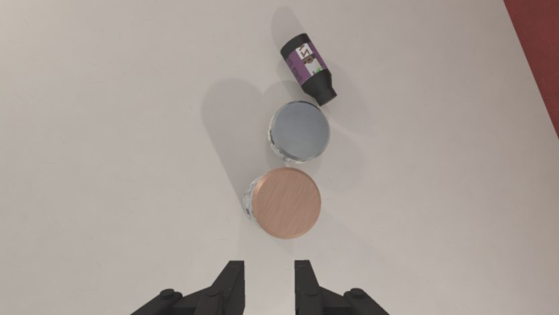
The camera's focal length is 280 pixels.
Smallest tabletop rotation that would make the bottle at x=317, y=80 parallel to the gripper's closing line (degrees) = 58 degrees
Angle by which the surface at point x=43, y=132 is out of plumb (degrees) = 90 degrees
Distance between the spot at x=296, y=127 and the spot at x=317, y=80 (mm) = 72 mm
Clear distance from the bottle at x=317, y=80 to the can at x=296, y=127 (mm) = 9 mm
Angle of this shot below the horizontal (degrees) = 75 degrees
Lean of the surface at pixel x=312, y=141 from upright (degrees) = 90 degrees
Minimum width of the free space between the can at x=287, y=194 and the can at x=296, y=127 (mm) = 25 mm
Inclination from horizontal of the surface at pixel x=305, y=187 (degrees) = 0 degrees
